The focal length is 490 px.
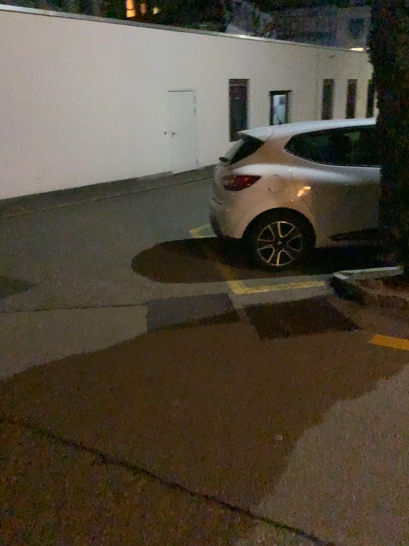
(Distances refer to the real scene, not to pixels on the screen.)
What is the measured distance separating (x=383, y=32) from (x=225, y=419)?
2658 mm

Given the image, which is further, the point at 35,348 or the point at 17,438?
the point at 35,348

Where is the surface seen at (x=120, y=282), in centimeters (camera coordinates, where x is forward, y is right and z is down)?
(470, -81, 9)

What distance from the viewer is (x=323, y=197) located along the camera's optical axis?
15.1ft

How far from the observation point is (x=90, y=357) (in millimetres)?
3250

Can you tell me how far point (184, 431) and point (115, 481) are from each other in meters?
0.43

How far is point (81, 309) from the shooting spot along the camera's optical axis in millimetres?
4079

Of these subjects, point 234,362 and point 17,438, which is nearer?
point 17,438

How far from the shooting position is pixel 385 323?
11.4 ft

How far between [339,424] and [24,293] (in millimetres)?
3220

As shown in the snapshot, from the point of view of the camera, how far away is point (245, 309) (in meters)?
3.86

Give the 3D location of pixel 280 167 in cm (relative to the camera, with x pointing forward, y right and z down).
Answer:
(464, 72, -101)

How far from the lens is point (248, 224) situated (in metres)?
4.65

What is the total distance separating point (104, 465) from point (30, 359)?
1317 mm

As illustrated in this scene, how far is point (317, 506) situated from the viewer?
6.20ft

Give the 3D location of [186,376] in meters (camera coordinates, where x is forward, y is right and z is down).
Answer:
(2.93, -0.11, 0.62)

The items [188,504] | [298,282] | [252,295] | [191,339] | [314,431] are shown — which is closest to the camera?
[188,504]

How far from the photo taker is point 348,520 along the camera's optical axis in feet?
5.97

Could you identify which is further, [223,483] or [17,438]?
[17,438]

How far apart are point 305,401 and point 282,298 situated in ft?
5.08

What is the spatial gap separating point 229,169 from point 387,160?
5.48ft

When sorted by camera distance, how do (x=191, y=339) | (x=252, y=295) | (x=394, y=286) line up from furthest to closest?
(x=252, y=295)
(x=394, y=286)
(x=191, y=339)

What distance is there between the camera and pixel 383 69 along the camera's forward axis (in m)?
3.26
